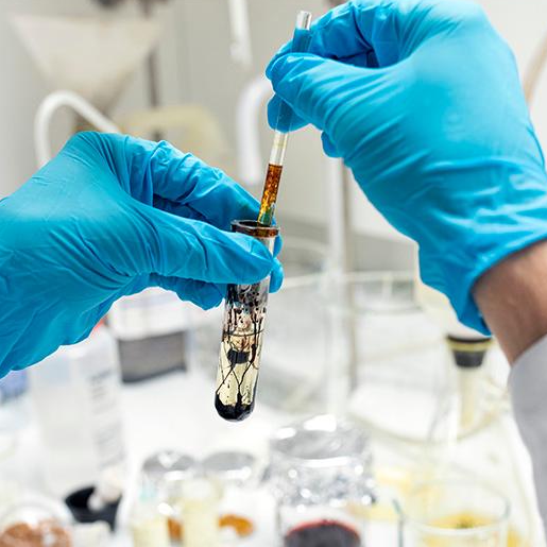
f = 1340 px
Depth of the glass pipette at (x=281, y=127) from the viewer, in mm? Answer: It's 684 millimetres away.
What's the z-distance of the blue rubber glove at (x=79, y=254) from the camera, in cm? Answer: Close to 67.3 centimetres.
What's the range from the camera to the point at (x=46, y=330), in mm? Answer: Its depth is about 706 millimetres.
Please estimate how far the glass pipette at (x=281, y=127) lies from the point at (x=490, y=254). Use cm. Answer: That's roughly 15.3 centimetres.
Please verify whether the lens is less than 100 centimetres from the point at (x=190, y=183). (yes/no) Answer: Yes.
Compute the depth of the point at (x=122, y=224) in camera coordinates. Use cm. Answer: I'd estimate 67.9 centimetres.
